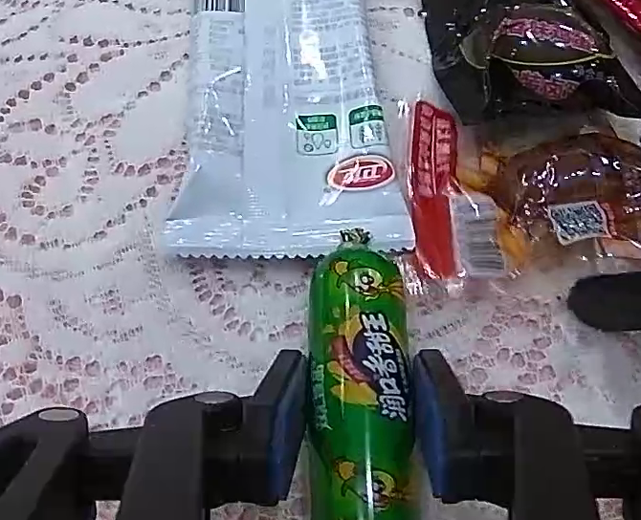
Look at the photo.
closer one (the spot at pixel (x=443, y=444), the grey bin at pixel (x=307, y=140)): no grey bin in view
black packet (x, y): (x=502, y=19)
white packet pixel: (x=282, y=95)
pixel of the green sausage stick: (x=358, y=325)
